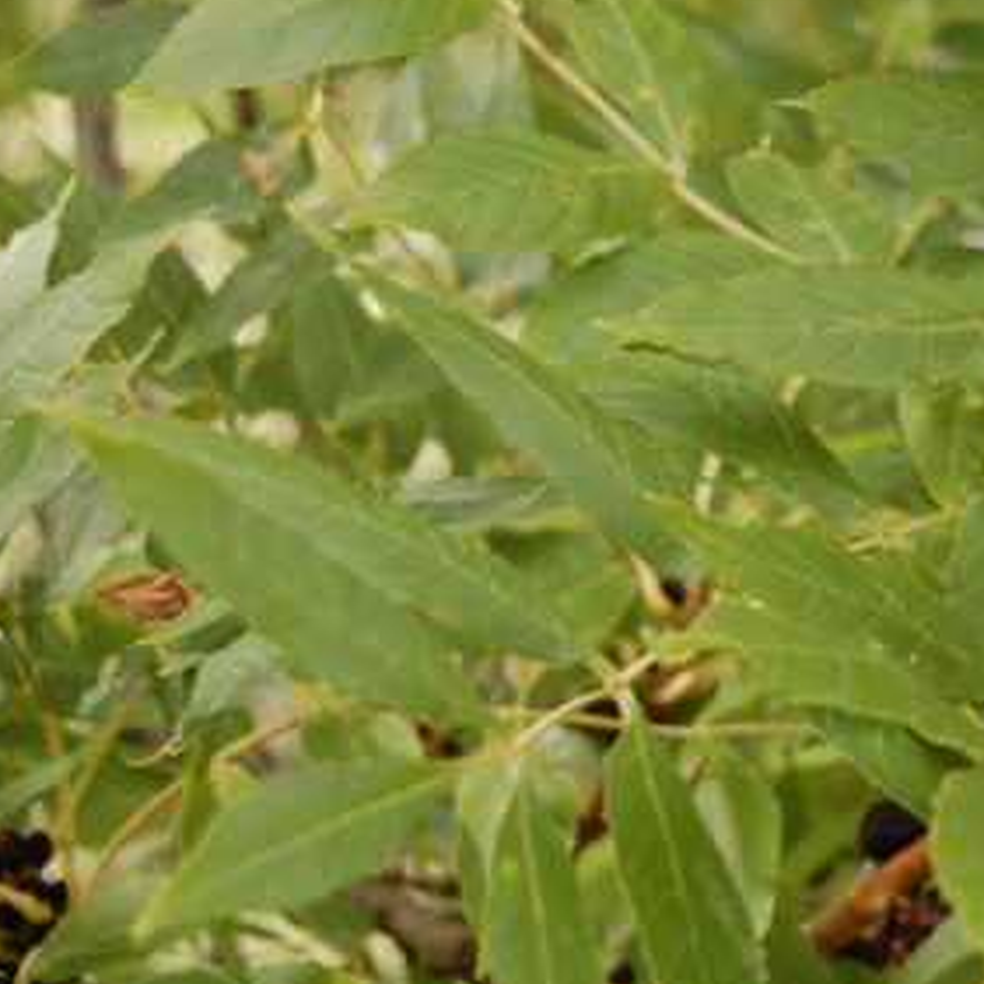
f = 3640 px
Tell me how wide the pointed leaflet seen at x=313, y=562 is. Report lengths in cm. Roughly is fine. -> 3 centimetres
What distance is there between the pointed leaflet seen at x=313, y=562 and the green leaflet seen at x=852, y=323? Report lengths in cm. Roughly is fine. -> 13 centimetres
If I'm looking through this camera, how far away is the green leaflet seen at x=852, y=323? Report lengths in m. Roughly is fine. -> 0.67 metres
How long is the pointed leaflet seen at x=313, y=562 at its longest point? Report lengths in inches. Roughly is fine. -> 3 inches
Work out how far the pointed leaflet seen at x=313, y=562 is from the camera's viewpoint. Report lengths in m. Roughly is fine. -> 0.58 metres
